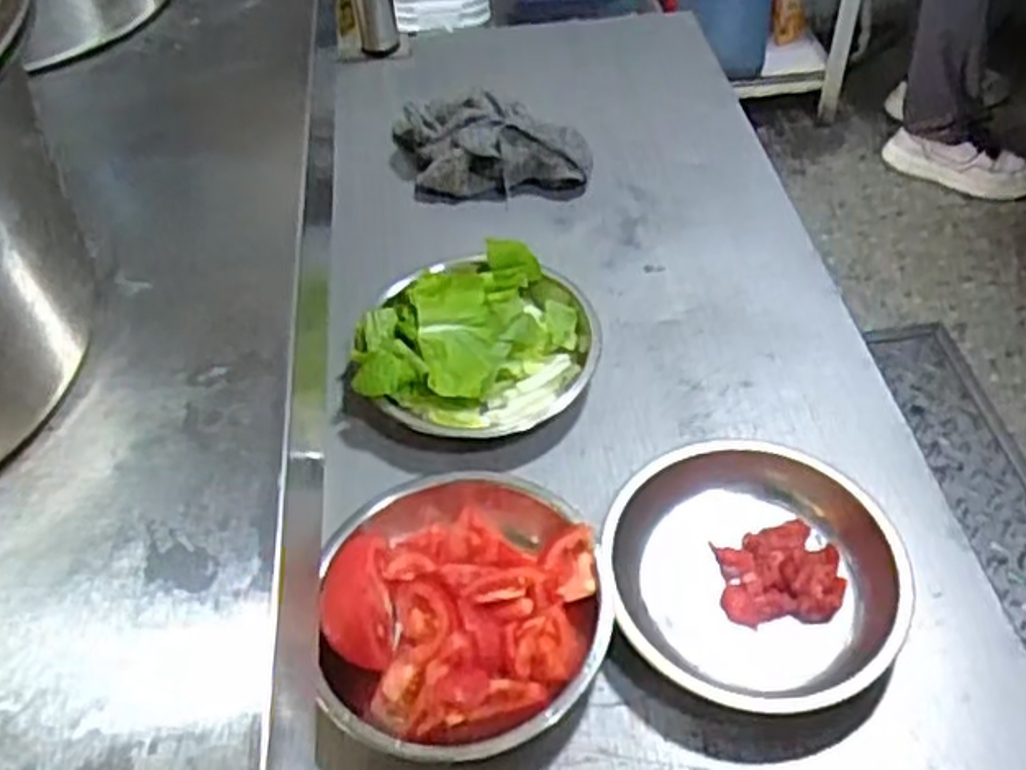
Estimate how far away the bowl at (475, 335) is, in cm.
62.7
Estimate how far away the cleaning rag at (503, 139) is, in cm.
78.1
